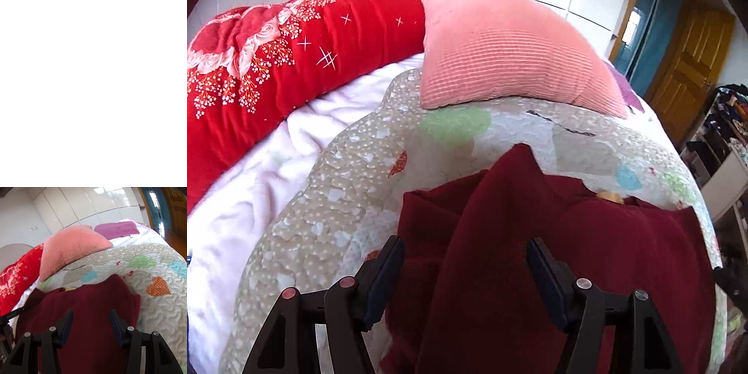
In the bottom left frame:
- What's the z-distance of the garment at [89, 302] from the camera?
A) 7.3 inches B) 4.4 inches C) 2.7 inches
- A
- how far away is point [62, 278] from the garment at [89, 302]
A) 4.2 inches B) 8.9 inches
- B
- Depth reading at point [121, 343]?
A) 2.3 inches B) 1.5 inches C) 1.0 inches D) 3.5 inches
- A
- Along the viewing direction, how far away is point [124, 278]?
A) 18.4 inches B) 8.6 inches C) 39.3 inches
- B
- Which is nearer to us in this shot, point [58, 300] or point [88, 238]?
A) point [88, 238] B) point [58, 300]
- B
